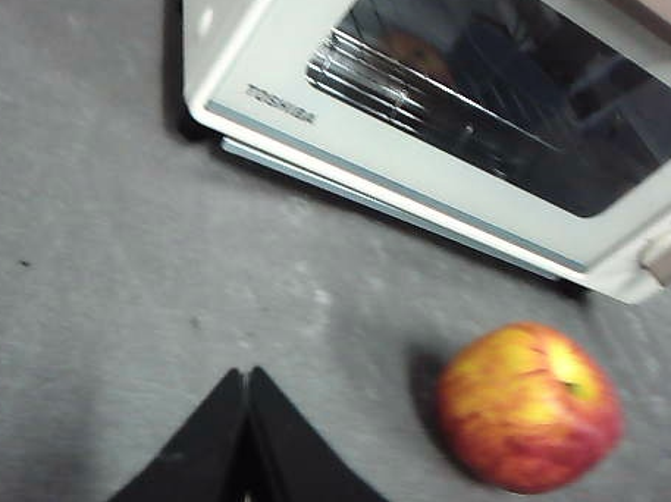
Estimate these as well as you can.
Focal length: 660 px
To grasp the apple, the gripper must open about 8 cm.
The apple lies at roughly 28 cm from the camera.
